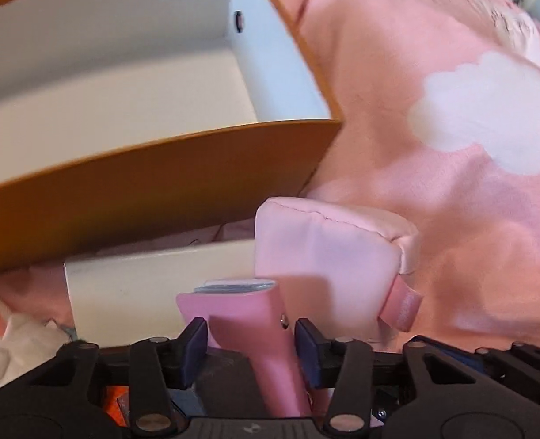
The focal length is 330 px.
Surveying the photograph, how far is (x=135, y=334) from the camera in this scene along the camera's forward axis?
0.171m

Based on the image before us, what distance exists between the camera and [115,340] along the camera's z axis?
0.168 m

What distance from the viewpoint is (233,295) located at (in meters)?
0.132

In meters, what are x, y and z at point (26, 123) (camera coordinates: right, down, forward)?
(-0.218, -0.096, 0.233)

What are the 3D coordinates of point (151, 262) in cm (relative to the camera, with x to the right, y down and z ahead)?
(-7.0, 2.5, 18.6)

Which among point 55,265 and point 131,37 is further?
point 131,37

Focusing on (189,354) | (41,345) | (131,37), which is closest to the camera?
(189,354)

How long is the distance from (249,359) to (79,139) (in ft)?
0.717

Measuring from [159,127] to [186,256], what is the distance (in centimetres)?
11.6

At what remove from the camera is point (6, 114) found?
234 millimetres

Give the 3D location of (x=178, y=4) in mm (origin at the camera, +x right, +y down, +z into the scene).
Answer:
(-78, -198, 245)

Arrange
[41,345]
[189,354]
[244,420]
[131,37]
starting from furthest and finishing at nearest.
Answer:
1. [131,37]
2. [41,345]
3. [189,354]
4. [244,420]

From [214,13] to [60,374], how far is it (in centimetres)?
30.8

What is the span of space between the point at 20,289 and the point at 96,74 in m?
0.205

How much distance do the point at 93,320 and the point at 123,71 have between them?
225 millimetres

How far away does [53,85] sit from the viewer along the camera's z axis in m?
0.252

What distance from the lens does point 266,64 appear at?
0.711ft

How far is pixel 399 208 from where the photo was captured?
0.201 meters

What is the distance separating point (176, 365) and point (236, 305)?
0.044 m

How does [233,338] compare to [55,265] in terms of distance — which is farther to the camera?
[55,265]

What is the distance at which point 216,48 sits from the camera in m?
0.290

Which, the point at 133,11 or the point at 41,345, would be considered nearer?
the point at 41,345

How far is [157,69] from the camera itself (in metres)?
0.272
